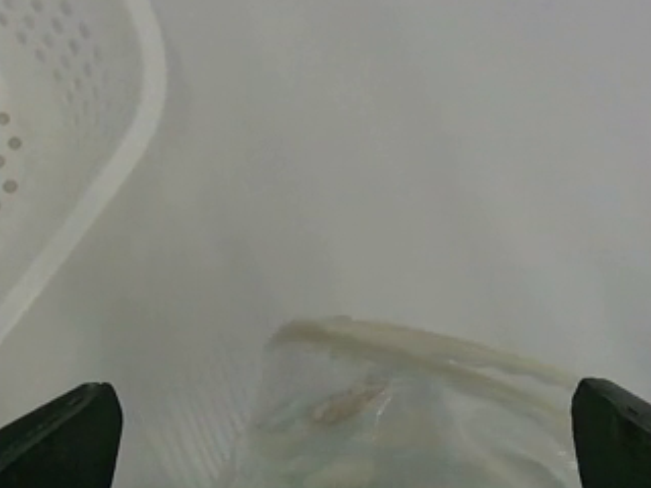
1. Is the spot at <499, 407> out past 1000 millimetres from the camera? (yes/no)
no
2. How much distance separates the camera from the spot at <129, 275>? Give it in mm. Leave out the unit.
368
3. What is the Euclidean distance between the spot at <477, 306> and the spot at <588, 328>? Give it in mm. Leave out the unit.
86
